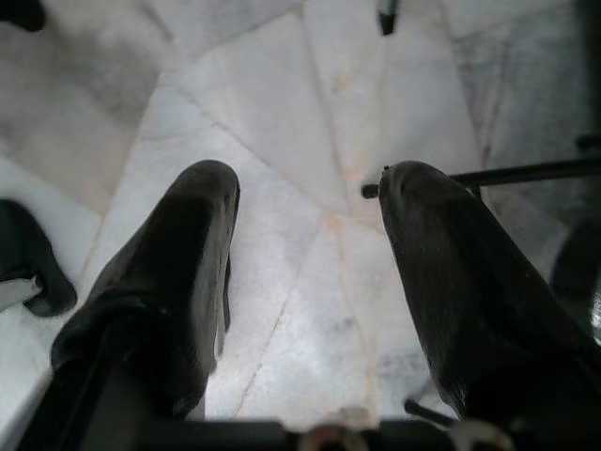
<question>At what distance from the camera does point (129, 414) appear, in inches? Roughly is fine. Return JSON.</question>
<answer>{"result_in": 3}</answer>
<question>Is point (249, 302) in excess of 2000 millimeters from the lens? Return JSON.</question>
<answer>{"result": false}</answer>
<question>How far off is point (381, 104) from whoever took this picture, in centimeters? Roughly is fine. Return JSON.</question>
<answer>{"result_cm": 68}</answer>
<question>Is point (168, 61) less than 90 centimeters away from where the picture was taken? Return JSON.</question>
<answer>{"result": true}</answer>
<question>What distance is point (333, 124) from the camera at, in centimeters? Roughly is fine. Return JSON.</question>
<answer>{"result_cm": 67}</answer>
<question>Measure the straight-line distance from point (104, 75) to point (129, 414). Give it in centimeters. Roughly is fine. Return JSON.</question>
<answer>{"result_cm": 66}</answer>
